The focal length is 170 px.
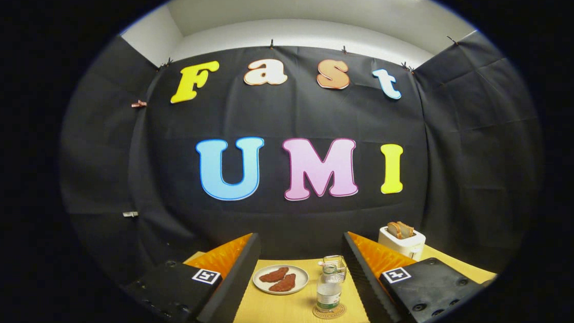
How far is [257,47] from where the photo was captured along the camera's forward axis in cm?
81.1

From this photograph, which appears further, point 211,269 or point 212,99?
point 212,99

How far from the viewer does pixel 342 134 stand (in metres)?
0.75

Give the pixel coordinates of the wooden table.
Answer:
(279,315)

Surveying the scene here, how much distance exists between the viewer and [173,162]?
67.1cm

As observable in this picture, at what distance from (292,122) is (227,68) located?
1.811 feet

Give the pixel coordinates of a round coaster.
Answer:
(330,315)

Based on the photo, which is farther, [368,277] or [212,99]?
[212,99]

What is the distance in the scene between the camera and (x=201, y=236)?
2.177ft

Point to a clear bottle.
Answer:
(329, 289)

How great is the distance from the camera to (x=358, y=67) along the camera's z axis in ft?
2.74

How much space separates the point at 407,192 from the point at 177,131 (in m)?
1.27

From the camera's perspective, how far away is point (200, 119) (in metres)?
0.71

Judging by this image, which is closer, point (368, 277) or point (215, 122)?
point (368, 277)

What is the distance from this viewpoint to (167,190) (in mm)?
661

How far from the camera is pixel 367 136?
0.76 m

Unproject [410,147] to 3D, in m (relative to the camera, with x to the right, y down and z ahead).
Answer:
(0.715, -0.105, 0.787)

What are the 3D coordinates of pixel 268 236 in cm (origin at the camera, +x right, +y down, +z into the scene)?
(-9.0, 37.4, 66.3)

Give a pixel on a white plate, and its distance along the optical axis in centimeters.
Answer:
(280, 279), 46.8 centimeters

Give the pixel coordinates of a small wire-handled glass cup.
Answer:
(336, 261)

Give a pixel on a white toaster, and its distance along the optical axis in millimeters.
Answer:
[402, 244], 389 millimeters

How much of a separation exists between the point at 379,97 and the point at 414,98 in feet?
1.19

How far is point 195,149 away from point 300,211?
56.0cm
